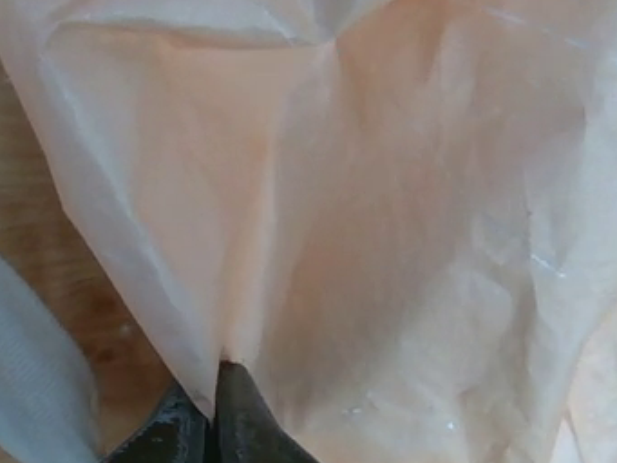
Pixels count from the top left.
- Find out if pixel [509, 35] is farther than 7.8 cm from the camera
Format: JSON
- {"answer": true}
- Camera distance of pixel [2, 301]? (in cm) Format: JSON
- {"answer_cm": 15.2}
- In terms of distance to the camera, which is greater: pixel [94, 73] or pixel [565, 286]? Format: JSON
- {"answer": "pixel [565, 286]"}
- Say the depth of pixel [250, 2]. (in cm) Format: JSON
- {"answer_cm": 15.4}
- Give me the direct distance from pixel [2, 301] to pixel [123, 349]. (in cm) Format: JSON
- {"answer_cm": 2.8}
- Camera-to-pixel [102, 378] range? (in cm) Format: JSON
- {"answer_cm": 16.5}
